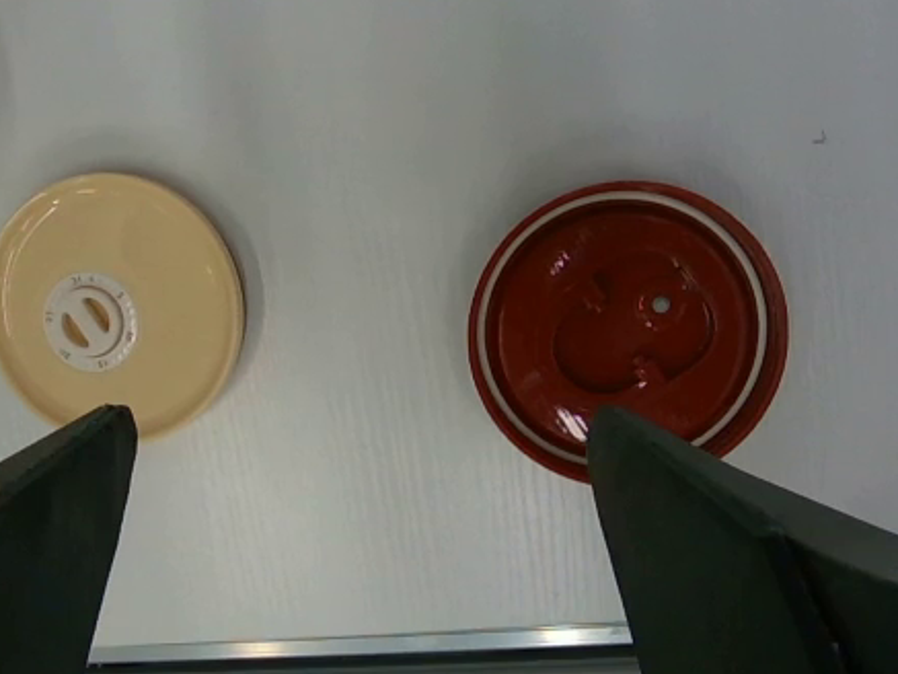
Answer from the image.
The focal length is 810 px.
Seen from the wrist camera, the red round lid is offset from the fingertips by 4.1 inches right.
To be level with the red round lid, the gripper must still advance 5.0 inches.
